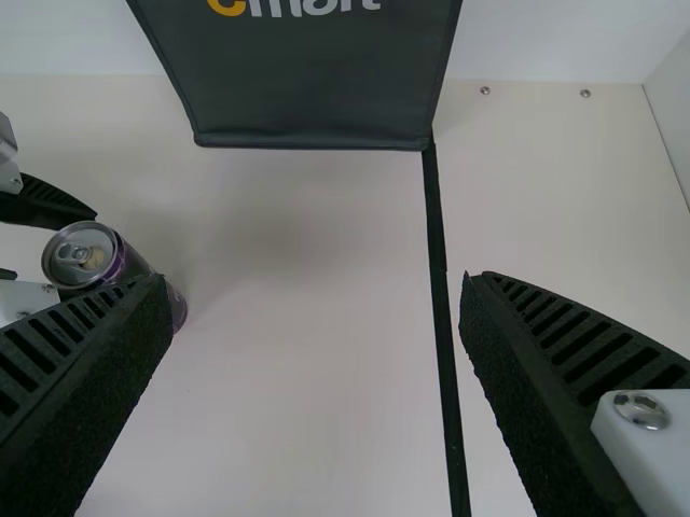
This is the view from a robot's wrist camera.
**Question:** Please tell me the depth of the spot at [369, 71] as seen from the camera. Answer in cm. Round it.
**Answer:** The spot at [369, 71] sits 44 centimeters from the camera.

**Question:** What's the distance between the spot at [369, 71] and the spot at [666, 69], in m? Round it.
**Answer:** The direct distance between the spot at [369, 71] and the spot at [666, 69] works out to 0.41 meters.

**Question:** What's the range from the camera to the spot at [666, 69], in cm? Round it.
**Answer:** The distance between the lens and the spot at [666, 69] is 55 centimeters.

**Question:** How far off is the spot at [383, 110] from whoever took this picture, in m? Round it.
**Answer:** The z-distance from the camera to the spot at [383, 110] is 0.49 meters.

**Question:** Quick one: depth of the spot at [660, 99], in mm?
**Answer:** The estimated depth of the spot at [660, 99] from the camera is 555 millimeters.

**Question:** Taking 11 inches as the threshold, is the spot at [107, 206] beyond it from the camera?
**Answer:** yes

